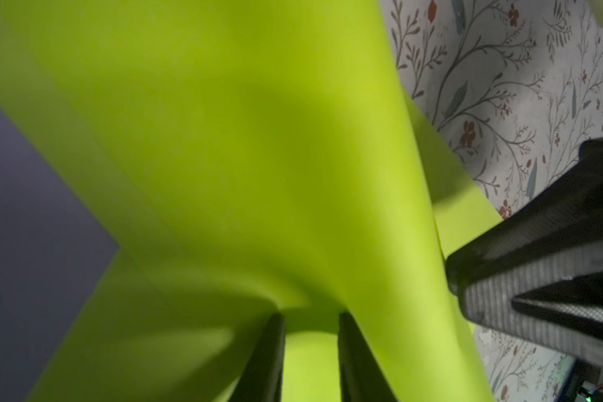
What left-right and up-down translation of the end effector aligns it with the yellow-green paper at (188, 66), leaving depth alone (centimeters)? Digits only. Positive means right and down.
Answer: [-3.1, -8.0]
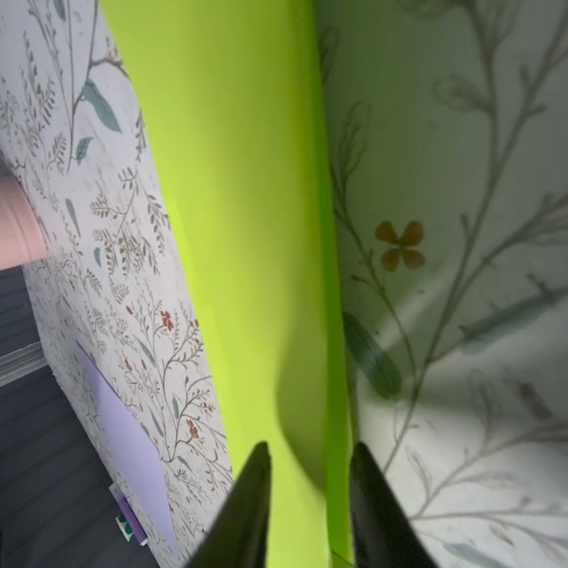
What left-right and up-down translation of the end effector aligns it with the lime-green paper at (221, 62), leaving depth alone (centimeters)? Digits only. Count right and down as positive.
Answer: [-2.9, -9.9]
